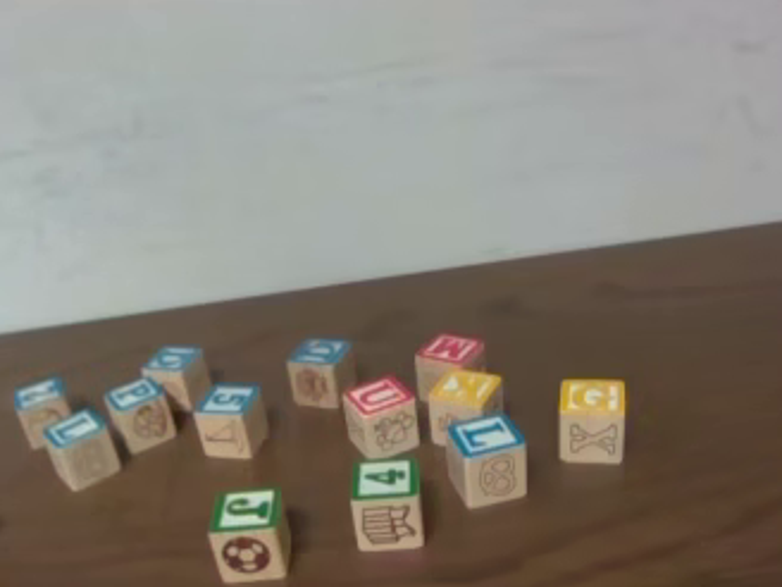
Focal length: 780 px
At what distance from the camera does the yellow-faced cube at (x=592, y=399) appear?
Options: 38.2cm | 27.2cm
38.2cm
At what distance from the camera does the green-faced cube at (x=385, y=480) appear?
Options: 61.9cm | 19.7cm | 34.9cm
34.9cm
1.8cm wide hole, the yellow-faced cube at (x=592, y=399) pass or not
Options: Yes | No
No
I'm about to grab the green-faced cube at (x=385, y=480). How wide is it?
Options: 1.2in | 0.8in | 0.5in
1.2in
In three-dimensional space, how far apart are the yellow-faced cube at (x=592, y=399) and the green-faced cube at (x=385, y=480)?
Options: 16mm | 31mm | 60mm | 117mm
117mm
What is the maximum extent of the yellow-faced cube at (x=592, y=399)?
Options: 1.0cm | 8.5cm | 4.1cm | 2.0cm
4.1cm
